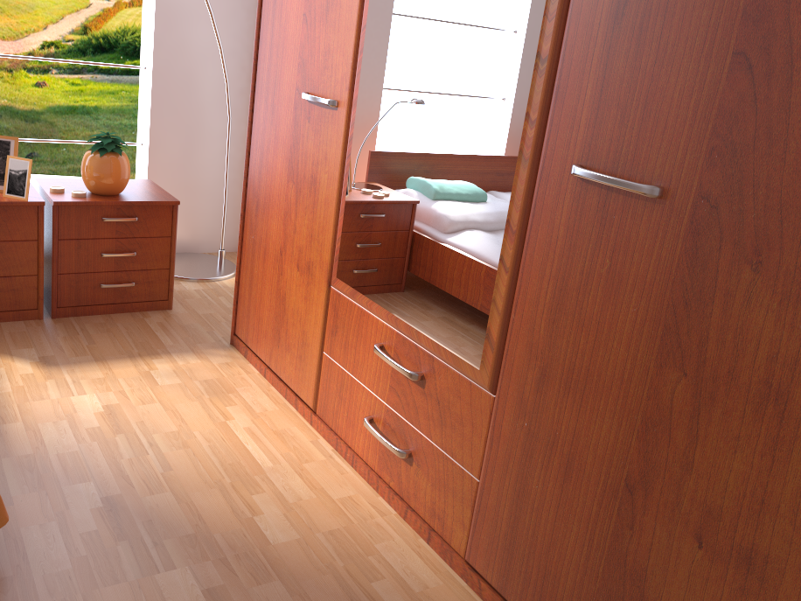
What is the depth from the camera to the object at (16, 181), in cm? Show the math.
Opposite edges: (20, 157), (14, 198)
Real size parallel to the image plane ≈ 13.7 cm
Size in the image = √((20 - 14)² + (198 - 157)²) = 41 px
Focal length ≈ 780 px
Depth = focal length × real size / size in the image = 780 × 13.7 / 41 = 260.6 cm
